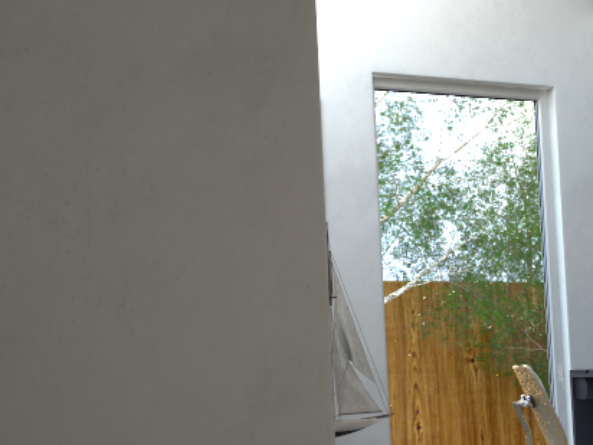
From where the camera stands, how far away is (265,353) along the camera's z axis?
10.7ft

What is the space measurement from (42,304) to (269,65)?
2.94 ft

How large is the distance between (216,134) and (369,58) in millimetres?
2437

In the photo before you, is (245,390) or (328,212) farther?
(328,212)

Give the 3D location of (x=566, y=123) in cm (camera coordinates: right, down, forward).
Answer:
(128, -47, 603)

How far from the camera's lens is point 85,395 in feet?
9.97

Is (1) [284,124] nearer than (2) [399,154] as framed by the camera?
Yes

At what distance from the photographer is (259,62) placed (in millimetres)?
3359

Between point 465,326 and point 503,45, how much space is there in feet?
4.34

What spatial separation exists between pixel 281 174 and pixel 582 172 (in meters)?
3.03

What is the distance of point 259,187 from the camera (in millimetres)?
3313

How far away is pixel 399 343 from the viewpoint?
18.4 ft

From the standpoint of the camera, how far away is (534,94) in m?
6.04

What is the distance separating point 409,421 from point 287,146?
2512mm

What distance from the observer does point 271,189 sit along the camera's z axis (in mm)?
3326

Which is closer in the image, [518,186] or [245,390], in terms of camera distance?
[245,390]

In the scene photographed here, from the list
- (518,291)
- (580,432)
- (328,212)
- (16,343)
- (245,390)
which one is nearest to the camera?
(16,343)

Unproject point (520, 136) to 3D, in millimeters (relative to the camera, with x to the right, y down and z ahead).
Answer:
(1059, -406, 6019)

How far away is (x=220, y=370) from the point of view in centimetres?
320

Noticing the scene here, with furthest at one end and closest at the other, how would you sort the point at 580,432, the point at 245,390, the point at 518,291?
the point at 518,291 > the point at 580,432 > the point at 245,390

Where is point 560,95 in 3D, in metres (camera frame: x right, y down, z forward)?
(1.25, -0.60, 6.03)

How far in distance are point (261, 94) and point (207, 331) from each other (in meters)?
0.65

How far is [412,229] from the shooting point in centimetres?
570
